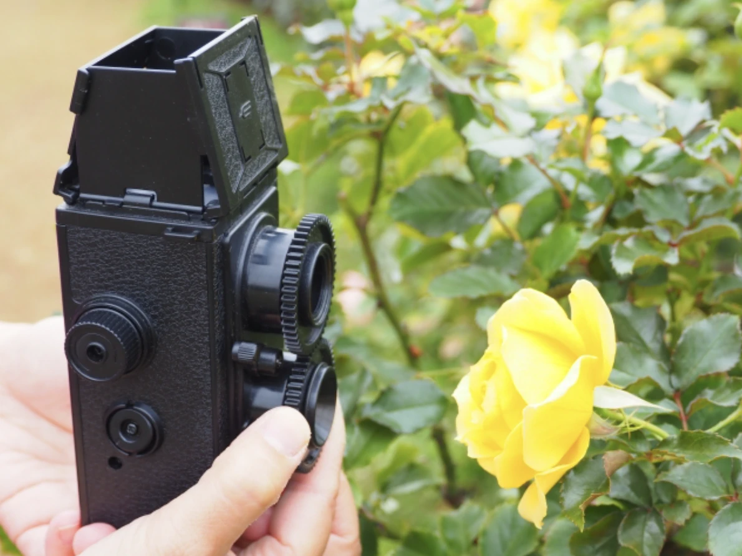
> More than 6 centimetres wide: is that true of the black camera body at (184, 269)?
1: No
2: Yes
2
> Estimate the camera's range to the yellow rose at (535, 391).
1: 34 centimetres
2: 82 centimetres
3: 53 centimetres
1
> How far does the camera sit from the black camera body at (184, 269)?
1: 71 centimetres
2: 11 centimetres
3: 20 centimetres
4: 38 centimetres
4
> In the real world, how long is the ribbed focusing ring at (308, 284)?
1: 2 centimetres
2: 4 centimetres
2
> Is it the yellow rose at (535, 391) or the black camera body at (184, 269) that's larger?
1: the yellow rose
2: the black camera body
2
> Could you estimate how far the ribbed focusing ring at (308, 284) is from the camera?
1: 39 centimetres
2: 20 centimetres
1
